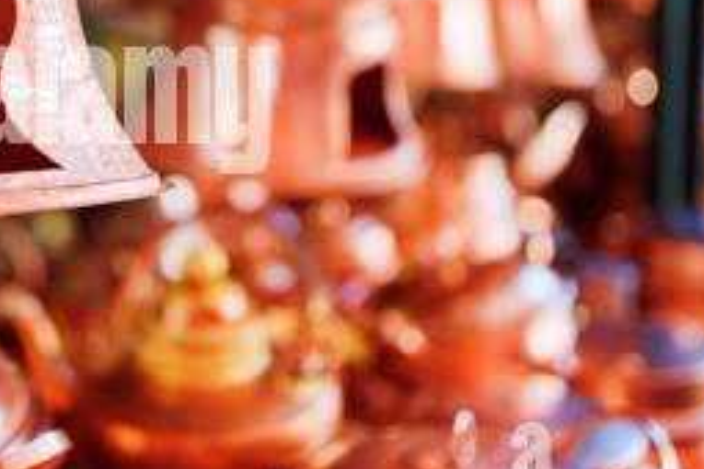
[INFO] camera-to-copper kettle at column 186, row 395 distance: 902 mm
[INFO] camera-to-spot at pixel column 6, row 200 distance: 663 mm
[INFO] the spot at pixel column 175, row 335 depth (from camera): 931 mm
